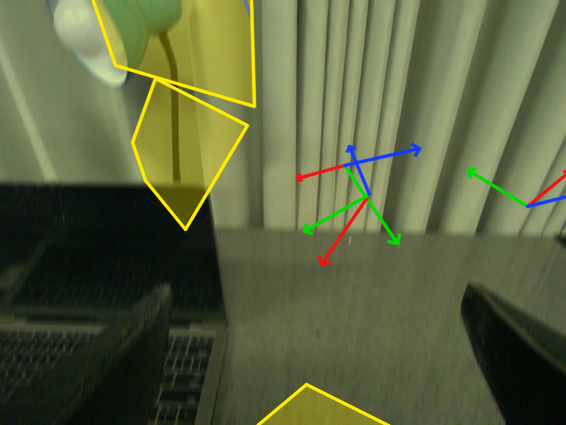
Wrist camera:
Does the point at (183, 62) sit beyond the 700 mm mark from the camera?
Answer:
no
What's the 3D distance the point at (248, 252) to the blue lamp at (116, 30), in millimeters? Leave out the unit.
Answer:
355
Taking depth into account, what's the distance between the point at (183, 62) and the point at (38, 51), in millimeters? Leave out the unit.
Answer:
205
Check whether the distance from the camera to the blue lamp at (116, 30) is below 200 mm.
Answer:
no
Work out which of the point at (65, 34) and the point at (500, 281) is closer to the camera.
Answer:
point at (65, 34)
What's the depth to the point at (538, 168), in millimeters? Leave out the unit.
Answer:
555
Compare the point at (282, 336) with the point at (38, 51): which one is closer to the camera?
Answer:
point at (282, 336)
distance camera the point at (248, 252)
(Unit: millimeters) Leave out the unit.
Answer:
580
